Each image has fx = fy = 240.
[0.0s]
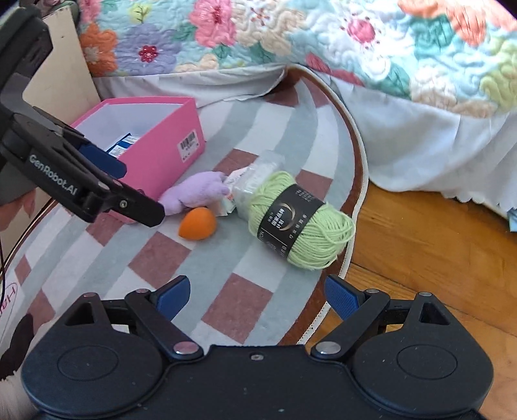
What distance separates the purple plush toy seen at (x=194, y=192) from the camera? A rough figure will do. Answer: approx. 30 cm
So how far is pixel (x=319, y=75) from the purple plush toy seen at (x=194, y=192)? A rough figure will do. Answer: approx. 28 cm
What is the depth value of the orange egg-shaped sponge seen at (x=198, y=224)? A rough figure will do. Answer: approx. 30 cm
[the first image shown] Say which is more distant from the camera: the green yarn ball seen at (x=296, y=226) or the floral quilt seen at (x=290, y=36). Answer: the floral quilt
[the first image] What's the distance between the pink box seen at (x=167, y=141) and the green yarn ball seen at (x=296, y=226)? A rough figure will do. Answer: approx. 23 cm
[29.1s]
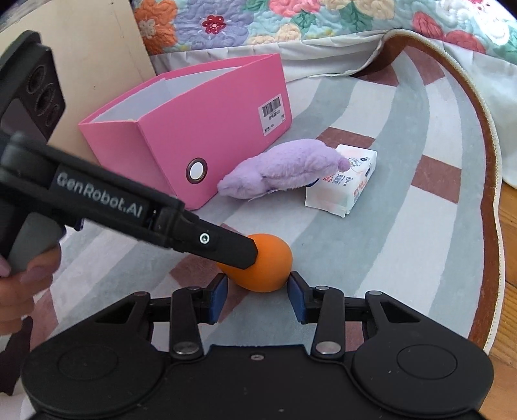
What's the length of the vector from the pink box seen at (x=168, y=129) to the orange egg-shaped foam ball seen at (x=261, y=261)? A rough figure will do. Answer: approx. 13 cm
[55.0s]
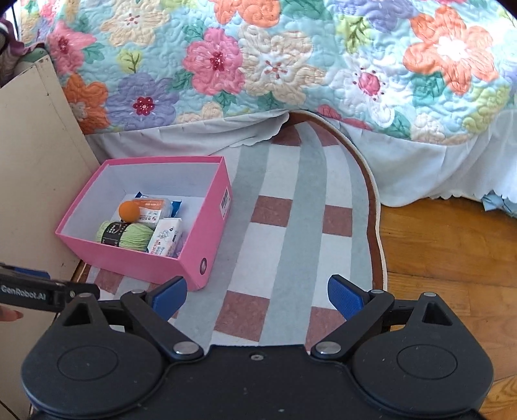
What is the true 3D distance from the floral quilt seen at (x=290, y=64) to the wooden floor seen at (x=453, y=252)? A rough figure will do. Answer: approx. 47 cm
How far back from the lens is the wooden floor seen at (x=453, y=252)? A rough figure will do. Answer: approx. 37 cm
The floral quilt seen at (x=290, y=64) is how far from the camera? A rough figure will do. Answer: approx. 32 cm
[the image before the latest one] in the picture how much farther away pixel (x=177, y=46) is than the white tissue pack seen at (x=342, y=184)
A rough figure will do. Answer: approx. 20 cm
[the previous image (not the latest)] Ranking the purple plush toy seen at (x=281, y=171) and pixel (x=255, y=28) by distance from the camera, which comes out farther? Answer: pixel (x=255, y=28)
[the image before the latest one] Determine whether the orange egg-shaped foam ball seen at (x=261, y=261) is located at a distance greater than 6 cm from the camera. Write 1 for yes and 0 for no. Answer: 1
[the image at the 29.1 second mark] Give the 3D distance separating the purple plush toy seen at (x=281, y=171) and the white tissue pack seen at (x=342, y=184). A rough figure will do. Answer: approx. 5 cm
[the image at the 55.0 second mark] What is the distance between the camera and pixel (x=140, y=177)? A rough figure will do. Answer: approx. 47 cm
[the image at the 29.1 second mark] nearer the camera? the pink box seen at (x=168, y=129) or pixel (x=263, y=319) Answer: pixel (x=263, y=319)
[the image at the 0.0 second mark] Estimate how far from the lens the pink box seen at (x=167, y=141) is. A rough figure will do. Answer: approx. 33 cm
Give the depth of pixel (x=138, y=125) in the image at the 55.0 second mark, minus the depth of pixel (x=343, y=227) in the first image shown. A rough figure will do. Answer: 23 cm
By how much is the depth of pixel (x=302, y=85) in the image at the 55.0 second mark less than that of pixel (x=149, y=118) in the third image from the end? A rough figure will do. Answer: 8 cm
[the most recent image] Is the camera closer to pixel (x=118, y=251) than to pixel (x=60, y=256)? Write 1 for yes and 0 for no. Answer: 1
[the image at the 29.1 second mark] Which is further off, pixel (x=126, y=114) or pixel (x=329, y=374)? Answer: pixel (x=126, y=114)
